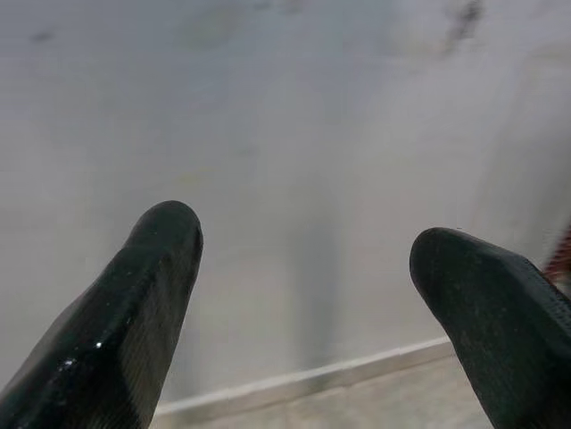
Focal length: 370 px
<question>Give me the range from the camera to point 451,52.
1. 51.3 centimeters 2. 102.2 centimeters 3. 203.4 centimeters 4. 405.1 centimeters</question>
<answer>1</answer>
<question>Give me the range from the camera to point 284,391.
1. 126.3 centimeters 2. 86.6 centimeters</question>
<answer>2</answer>
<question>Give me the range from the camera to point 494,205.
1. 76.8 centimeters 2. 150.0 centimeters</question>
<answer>1</answer>
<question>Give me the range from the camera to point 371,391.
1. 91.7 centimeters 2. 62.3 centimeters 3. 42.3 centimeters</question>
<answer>1</answer>
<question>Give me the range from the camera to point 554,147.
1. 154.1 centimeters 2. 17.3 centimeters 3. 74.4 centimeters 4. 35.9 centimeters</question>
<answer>3</answer>
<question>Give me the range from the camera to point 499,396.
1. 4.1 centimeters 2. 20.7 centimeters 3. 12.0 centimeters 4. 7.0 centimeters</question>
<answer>4</answer>
